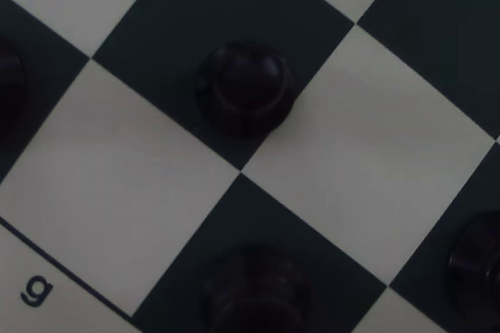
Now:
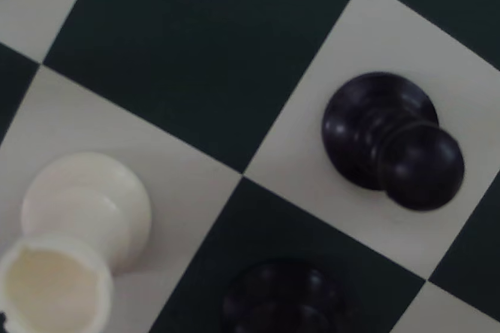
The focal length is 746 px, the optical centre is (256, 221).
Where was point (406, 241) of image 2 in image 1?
out of view
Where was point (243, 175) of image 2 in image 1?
out of view
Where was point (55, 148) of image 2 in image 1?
out of view
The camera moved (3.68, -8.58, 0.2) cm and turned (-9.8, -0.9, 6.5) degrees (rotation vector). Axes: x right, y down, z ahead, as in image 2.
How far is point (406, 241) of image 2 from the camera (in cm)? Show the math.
Same point in image 1: out of view, so can't triangulate
Depth by eye ≈ 12.3 cm
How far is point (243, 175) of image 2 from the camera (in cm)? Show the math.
Same point in image 1: out of view, so can't triangulate
Depth by eye ≈ 11.8 cm
